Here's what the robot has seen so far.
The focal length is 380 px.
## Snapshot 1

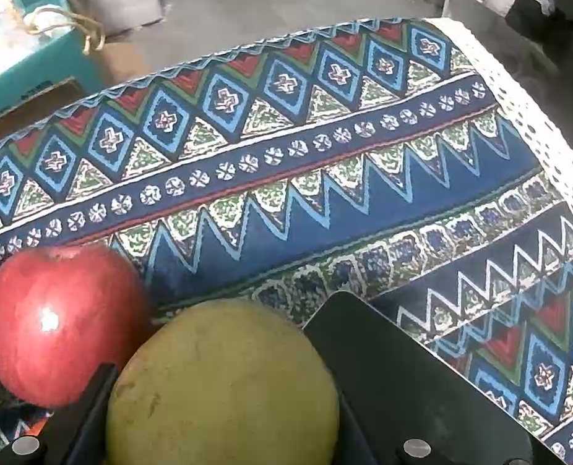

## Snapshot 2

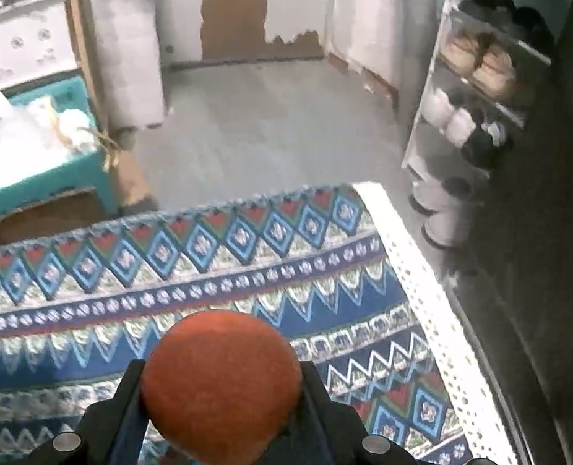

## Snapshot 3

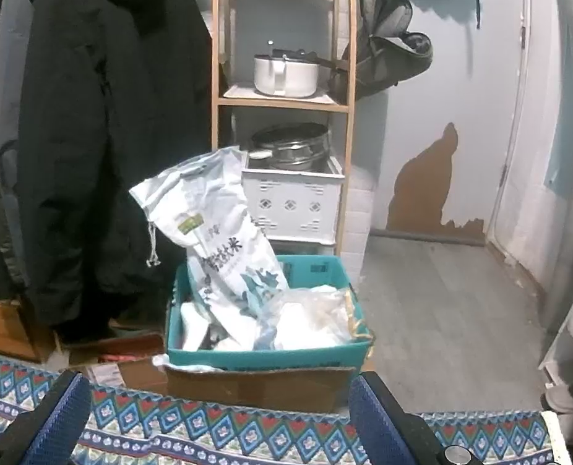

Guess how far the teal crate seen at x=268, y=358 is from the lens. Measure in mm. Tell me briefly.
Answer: Close to 599 mm.
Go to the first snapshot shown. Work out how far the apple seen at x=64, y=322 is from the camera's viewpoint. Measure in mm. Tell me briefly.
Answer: 107 mm from the camera.
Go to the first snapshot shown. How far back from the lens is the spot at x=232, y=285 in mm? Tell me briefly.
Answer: Maybe 179 mm.
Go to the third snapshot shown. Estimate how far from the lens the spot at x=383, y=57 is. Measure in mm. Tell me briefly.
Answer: 770 mm, roughly.
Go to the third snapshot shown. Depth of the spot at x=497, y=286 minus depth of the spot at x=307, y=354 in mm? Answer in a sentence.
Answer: My estimate is 897 mm.
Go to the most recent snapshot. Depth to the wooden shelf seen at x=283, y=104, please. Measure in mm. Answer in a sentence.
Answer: It's 770 mm away.
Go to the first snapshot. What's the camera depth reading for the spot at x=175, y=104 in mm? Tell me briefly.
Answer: Depth: 208 mm.
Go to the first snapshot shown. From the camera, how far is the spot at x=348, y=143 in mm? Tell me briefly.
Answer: 211 mm from the camera.
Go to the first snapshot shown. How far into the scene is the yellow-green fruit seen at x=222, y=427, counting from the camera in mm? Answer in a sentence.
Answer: It's roughly 70 mm from the lens.
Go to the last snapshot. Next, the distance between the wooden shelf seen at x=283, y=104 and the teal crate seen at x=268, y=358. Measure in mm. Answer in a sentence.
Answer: That's roughly 503 mm.
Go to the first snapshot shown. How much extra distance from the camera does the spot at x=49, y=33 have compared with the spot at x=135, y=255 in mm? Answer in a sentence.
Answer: The spot at x=49, y=33 sits 118 mm further back.
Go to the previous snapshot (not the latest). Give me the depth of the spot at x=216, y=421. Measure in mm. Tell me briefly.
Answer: Around 80 mm.
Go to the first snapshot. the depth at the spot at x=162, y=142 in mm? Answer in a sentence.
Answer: It's about 203 mm away.
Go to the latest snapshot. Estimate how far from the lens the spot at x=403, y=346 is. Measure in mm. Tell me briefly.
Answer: Estimated at 1141 mm.
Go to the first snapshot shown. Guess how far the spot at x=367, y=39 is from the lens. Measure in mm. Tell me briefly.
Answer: Around 233 mm.
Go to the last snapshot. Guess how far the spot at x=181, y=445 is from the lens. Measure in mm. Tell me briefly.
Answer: Looks like 383 mm.
